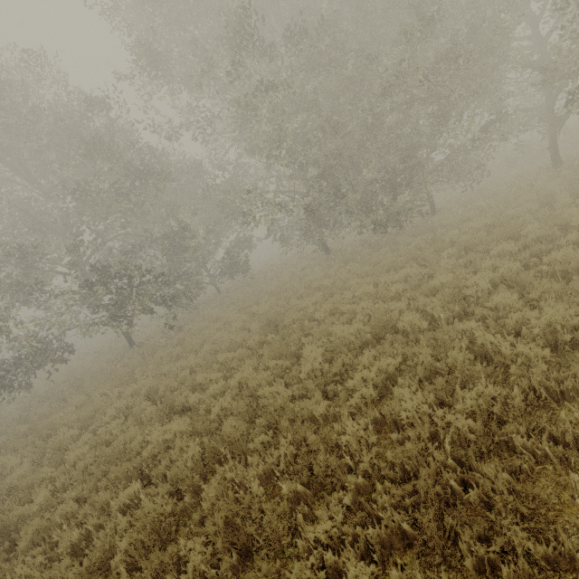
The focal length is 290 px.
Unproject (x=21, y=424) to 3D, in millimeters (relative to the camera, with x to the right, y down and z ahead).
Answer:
(-11922, 6011, 12867)

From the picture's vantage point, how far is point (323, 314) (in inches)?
378

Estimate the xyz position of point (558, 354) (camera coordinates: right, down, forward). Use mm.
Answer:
(4293, 1032, 4617)

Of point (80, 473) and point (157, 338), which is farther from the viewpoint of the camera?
point (157, 338)

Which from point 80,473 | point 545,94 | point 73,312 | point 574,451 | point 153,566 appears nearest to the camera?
point 574,451

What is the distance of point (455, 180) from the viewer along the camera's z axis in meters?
18.0

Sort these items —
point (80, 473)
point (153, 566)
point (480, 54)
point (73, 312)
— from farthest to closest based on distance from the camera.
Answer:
point (73, 312), point (480, 54), point (80, 473), point (153, 566)

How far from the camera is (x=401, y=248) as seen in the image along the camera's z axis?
1390 cm

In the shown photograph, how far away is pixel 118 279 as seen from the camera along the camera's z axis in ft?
42.5

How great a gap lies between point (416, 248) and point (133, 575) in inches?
482

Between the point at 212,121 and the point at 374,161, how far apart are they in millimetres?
8441

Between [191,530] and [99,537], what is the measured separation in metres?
1.61

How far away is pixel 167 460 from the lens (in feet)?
19.0

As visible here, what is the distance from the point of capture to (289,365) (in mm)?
7539

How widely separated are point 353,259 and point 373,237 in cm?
326

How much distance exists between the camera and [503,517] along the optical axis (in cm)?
273

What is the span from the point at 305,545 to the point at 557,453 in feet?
9.79

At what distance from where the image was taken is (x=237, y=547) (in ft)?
11.9

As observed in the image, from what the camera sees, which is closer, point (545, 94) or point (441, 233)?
point (441, 233)

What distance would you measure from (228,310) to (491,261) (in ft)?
43.8

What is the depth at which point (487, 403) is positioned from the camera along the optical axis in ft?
12.8

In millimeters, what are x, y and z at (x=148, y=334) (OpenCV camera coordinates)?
(-10152, 3232, 20891)

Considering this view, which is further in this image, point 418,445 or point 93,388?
point 93,388
